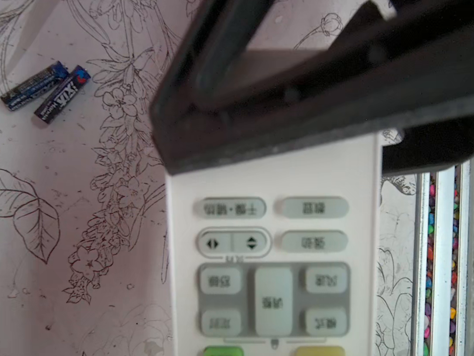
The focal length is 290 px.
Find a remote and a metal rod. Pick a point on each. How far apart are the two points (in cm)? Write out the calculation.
Remote: pixel (273, 221), depth: about 7.4 cm
Metal rod: pixel (421, 201), depth: about 28.0 cm
Difference across the image: about 14.3 cm
Depth difference = 28.0 - 7.4 = 20.6 cm
Straight-line distance = sqrt(difference across the image^2 + depth difference^2) = sqrt(14.3^2 + 20.6^2) = 25.1 cm
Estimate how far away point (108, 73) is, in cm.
21.1
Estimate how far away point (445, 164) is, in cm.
10.2
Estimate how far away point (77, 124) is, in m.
0.205
